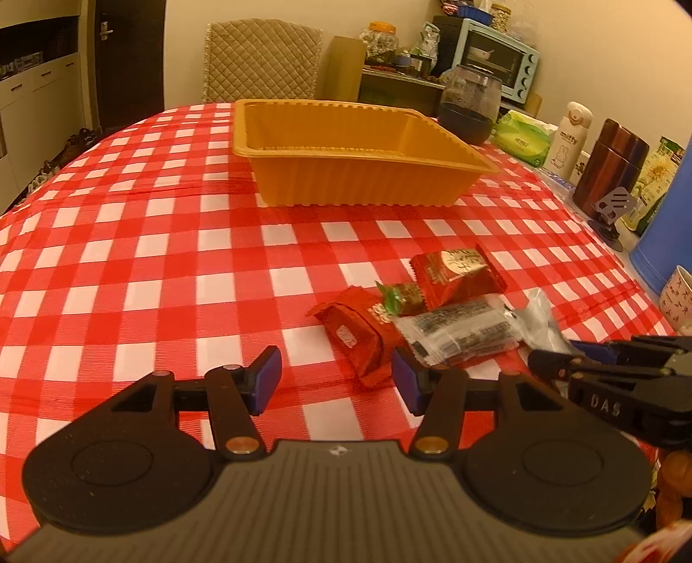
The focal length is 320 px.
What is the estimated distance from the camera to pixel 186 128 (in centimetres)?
43.4

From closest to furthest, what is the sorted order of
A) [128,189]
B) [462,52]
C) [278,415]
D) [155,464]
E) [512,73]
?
[155,464]
[278,415]
[128,189]
[462,52]
[512,73]

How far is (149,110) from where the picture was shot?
2.30 m

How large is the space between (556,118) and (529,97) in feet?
0.64

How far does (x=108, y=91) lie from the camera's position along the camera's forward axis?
6.702 ft

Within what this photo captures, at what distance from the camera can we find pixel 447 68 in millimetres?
1075

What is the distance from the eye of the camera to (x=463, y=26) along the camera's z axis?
917 mm

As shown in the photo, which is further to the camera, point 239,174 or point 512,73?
point 512,73

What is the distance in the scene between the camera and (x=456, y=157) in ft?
1.17

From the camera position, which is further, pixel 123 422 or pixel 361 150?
pixel 361 150

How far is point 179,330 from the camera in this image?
0.18 m

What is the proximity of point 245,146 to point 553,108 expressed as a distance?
4.787ft

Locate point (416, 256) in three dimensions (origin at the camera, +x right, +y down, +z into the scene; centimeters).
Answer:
(6.0, -1.3, 24.2)

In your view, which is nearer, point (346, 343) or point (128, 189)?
point (346, 343)

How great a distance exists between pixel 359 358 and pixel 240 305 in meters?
0.09

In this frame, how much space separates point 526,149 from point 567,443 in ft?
2.43

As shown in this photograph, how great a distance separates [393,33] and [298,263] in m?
1.27

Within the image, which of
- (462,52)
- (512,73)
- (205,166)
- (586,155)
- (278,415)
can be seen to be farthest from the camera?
(512,73)

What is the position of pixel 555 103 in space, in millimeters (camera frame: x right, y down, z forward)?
(963, -750, 1029)

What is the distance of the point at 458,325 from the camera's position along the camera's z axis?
7.55 inches

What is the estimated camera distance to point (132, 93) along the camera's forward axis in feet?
7.03

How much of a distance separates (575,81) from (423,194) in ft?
4.20

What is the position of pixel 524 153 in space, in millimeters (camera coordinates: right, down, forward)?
(424, -272, 606)
